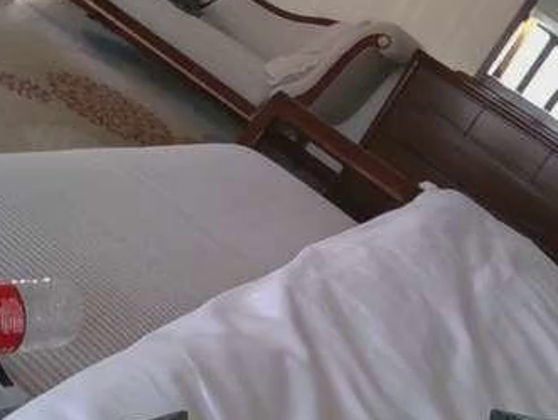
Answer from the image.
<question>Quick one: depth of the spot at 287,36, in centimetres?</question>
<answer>367.1 cm</answer>
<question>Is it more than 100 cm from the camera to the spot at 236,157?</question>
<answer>yes</answer>
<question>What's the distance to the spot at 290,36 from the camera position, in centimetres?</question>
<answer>366.8 cm</answer>
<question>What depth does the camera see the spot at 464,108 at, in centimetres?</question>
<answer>302.1 cm</answer>
